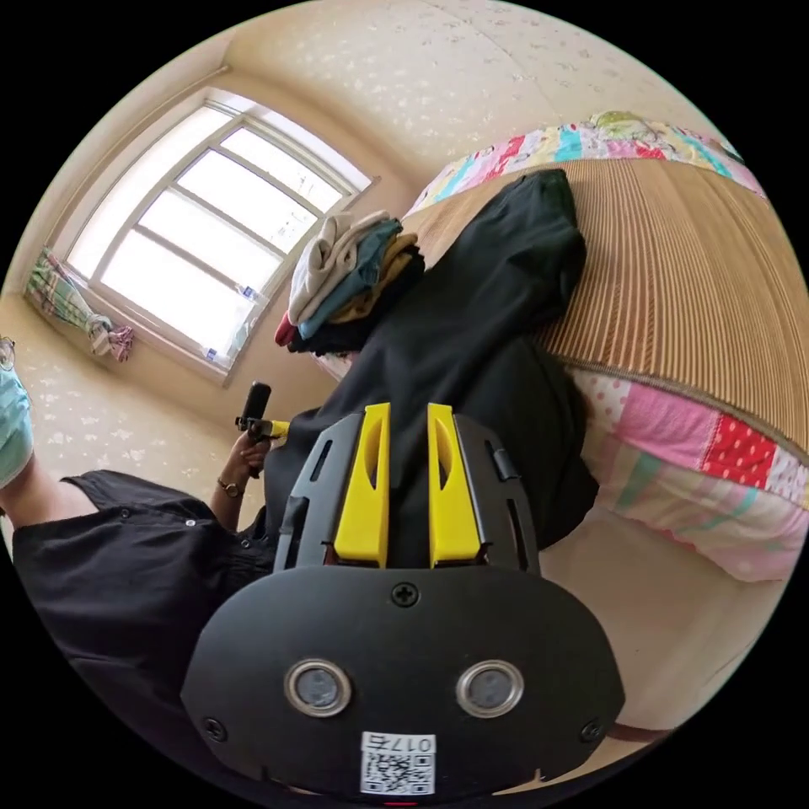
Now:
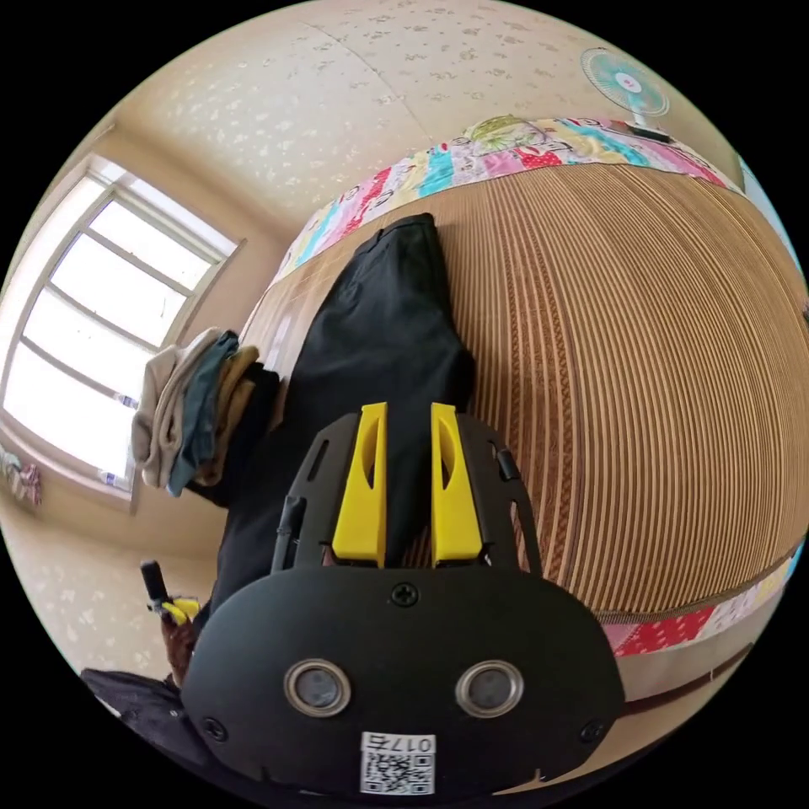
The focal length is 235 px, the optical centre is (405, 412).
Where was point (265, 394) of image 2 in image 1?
[416, 270]
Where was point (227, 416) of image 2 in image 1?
[388, 270]
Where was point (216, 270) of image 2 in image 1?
[349, 200]
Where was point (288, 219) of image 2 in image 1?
[421, 166]
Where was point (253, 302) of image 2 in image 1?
hidden
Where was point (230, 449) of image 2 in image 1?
[382, 296]
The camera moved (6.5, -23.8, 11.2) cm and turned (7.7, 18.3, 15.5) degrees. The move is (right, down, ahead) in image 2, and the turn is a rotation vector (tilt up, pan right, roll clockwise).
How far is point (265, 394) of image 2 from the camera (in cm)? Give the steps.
Same point in image 1: (416, 270)
Lens distortion: too large to triangulate
Depth by eye ≈ 47.4 cm
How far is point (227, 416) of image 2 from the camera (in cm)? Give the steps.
Same point in image 1: (388, 270)
Lens distortion: too large to triangulate
Depth by eye ≈ 39.3 cm
